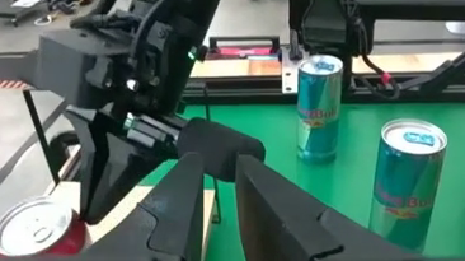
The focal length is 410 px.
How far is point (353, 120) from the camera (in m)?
0.615
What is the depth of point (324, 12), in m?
0.576
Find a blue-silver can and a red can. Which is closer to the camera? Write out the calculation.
Blue-silver can: pixel (318, 93), depth: about 49.4 cm
Red can: pixel (41, 229), depth: about 29.1 cm
Compare the depths: 29.1 < 49.4
Answer: red can
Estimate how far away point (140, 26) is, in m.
0.240
